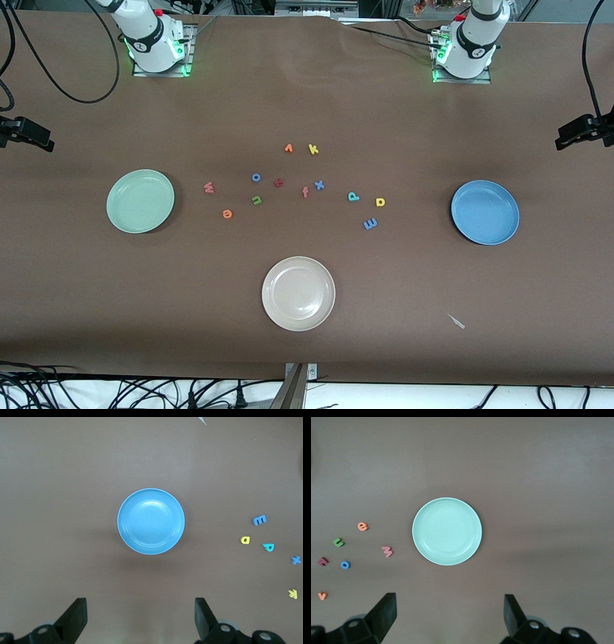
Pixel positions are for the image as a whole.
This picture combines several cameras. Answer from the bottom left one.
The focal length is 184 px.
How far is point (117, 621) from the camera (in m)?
0.630
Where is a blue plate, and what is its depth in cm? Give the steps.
Position in the image: (150, 520)
Opposite edges: (117, 521), (184, 521)
Size in pixels = 184 - 117 = 67 px
Physical size ~ 19.8 cm
Distance = focal length * physical size / size in pixels = 184 * 19.8 / 67 = 54.4 cm
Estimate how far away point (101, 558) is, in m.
0.583
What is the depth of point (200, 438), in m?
0.517
